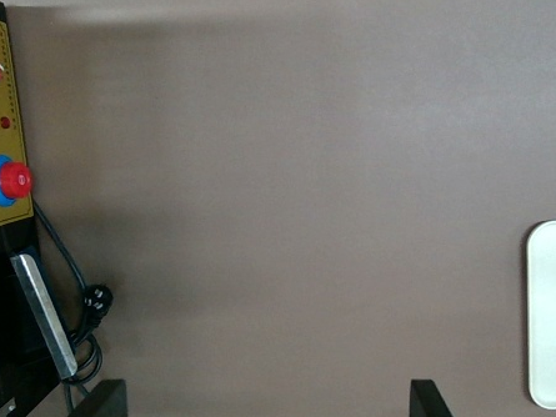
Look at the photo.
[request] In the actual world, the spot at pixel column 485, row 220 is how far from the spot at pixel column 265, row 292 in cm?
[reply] ~28.9cm
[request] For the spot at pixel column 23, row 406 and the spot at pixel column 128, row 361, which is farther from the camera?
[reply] the spot at pixel column 128, row 361
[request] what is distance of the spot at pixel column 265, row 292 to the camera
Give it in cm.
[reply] ~60.8cm
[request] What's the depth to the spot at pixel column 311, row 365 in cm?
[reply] ~62.0cm
